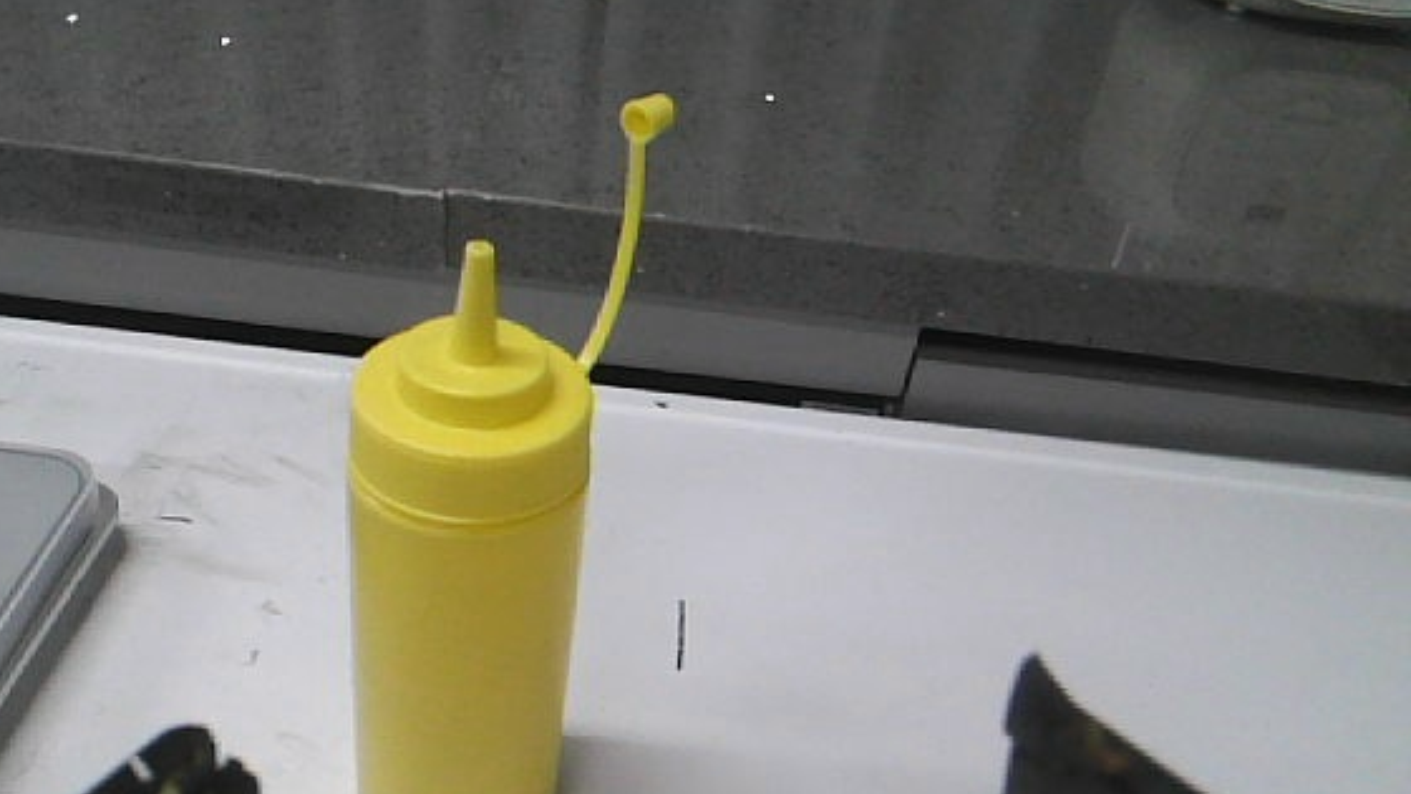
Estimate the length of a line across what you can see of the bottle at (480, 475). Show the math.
Real size ≈ 5.9 cm
Endpoints: (348, 453), (587, 494)
Apparent size = √((587 − 348)² + (494 − 453)²) = 242 px
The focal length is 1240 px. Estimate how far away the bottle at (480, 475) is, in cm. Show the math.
Depth = focal length × real size ÷ apparent size = 1240 × 5.9 ÷ 242 = 30.2 cm
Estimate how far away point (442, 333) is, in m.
0.31
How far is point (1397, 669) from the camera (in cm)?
49.5
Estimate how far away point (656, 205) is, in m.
0.56
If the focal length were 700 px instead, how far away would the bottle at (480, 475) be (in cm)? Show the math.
Depth = focal length × real size ÷ apparent size = 700 × 5.9 ÷ 242 = 17.1 cm
